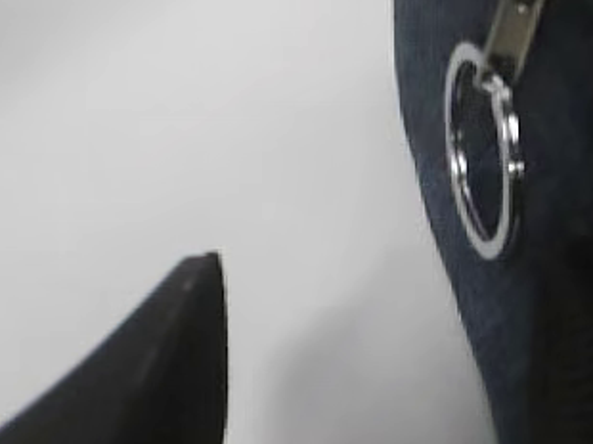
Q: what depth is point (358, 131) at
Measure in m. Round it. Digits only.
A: 0.21
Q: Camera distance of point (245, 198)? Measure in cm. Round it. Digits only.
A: 20
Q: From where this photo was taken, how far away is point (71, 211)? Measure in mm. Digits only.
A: 199
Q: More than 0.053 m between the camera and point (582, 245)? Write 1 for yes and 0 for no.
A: 1
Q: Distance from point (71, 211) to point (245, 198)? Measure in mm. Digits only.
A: 35
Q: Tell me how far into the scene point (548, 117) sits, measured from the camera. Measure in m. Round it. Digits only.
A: 0.11
